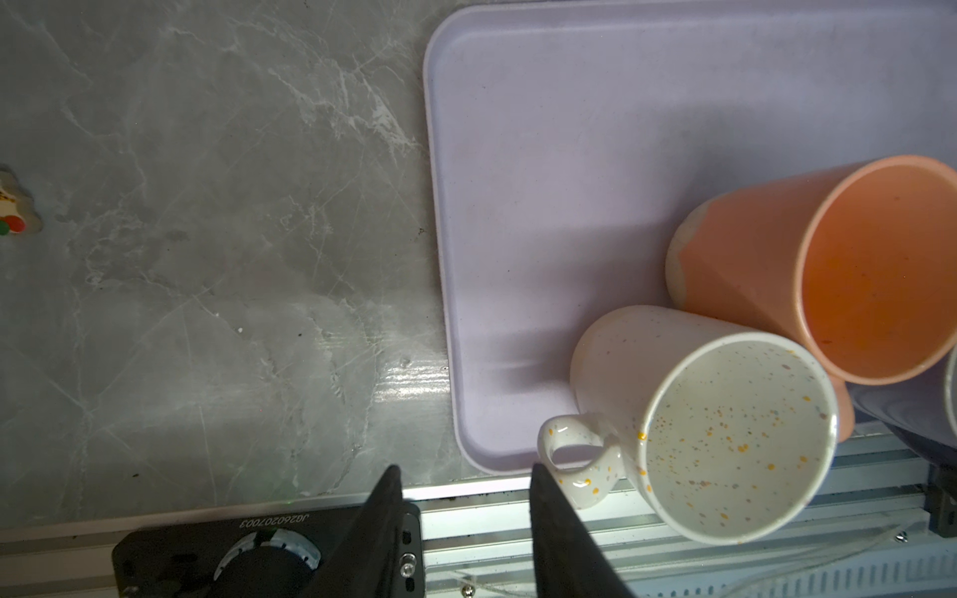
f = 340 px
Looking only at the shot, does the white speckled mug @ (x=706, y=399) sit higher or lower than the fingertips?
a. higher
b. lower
a. higher
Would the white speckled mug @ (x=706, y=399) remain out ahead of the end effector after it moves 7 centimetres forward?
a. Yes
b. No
a. Yes
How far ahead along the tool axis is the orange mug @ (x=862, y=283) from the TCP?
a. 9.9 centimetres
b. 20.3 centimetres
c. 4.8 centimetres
a. 9.9 centimetres
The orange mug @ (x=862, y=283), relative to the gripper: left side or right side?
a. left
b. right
b. right
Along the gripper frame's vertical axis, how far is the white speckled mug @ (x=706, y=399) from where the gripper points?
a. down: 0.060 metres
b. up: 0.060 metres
a. down: 0.060 metres
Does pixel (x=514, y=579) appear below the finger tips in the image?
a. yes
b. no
a. yes
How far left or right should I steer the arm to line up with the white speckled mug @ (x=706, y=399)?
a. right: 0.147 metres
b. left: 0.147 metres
a. right: 0.147 metres
